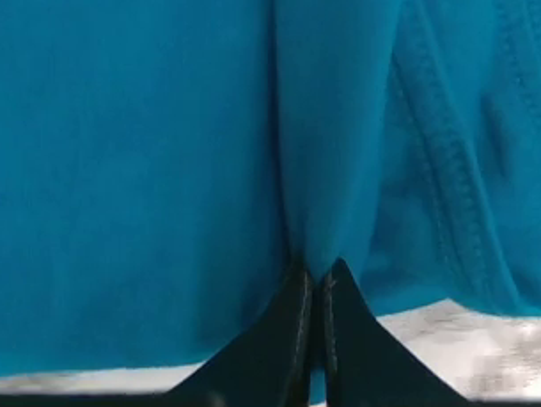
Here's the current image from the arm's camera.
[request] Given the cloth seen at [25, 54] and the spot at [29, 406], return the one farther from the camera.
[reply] cloth seen at [25, 54]
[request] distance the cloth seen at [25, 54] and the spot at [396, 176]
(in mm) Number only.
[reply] 77
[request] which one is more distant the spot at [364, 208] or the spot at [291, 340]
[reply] spot at [364, 208]
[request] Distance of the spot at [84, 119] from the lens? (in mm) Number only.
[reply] 136
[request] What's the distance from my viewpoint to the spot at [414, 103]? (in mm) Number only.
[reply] 143
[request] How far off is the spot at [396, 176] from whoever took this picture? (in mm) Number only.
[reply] 148
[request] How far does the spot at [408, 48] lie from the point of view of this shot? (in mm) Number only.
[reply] 139
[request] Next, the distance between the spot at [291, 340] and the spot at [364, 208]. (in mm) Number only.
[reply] 54
